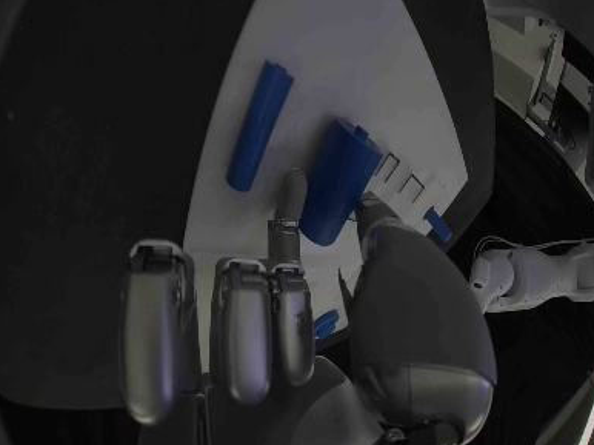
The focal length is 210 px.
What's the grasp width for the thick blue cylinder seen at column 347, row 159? 3.1 centimeters.
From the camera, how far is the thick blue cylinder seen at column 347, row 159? 10.8 centimeters.
